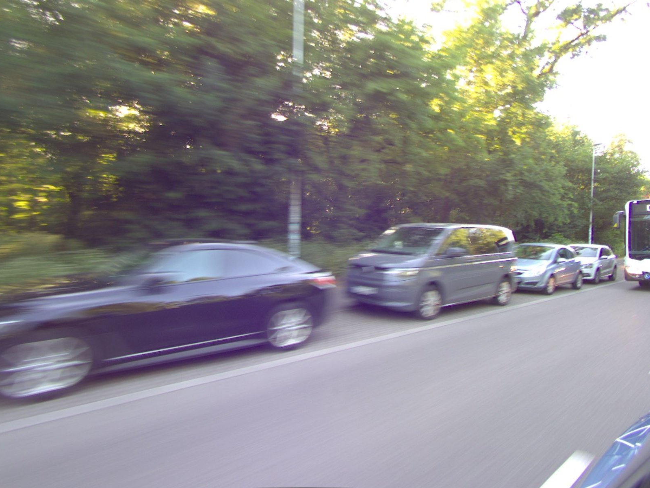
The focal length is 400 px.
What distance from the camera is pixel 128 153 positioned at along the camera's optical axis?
8493 millimetres

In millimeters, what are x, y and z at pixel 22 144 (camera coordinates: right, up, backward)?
(-5788, 1836, -7399)

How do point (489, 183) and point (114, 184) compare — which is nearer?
point (114, 184)

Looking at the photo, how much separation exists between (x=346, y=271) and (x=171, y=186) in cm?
511

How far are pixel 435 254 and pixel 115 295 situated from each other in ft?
19.3

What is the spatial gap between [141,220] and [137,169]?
1.43 m

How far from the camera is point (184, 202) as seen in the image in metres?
9.80

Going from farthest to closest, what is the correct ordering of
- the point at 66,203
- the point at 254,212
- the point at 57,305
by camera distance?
the point at 254,212 → the point at 66,203 → the point at 57,305

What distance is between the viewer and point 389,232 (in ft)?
31.1

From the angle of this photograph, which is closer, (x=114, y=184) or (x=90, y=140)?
(x=90, y=140)

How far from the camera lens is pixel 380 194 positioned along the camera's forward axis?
73.1 ft

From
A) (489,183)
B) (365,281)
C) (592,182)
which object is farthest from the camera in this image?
(592,182)

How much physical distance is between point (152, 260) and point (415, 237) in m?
6.99

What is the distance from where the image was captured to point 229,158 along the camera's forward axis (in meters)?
8.78

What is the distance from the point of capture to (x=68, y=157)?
776 centimetres

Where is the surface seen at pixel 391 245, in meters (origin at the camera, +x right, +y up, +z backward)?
(1.44, -0.03, -8.88)

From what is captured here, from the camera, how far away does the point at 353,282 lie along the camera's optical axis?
26.7 ft

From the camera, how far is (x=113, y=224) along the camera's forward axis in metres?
9.46

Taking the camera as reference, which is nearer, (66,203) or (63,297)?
(63,297)

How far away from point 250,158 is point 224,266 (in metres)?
5.17

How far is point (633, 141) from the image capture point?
2667 inches

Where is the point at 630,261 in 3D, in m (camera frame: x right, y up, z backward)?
(10.21, -0.57, -14.06)

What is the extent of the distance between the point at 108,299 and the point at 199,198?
6.30 meters
